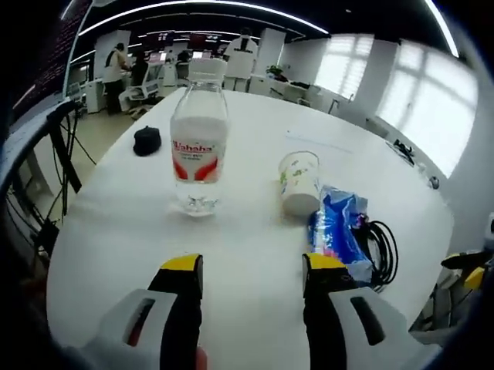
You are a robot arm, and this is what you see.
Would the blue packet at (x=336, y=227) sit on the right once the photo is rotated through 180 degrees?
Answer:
no
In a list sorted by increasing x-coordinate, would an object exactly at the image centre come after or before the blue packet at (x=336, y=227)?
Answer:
before
